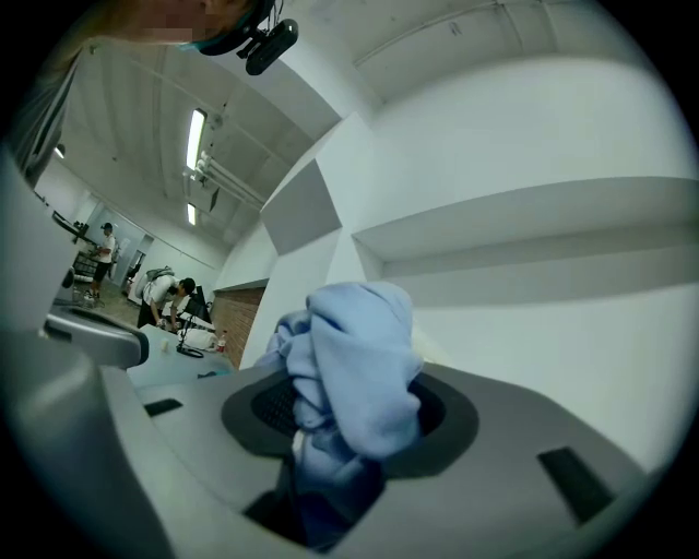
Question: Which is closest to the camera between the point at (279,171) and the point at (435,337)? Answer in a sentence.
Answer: Between the point at (279,171) and the point at (435,337), the one that comes first in depth is the point at (435,337).

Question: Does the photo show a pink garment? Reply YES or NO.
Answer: NO.

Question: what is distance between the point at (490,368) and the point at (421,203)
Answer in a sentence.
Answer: A string stretched from the point at (490,368) to the point at (421,203) would measure 34.6 centimeters.

